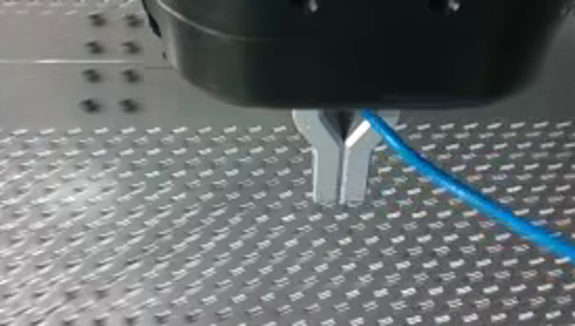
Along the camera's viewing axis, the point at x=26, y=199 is 0.465 m out.
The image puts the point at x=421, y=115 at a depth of 0.528 m.
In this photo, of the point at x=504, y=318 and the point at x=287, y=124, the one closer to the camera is the point at x=504, y=318.
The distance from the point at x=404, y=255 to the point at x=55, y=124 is 0.286 m.
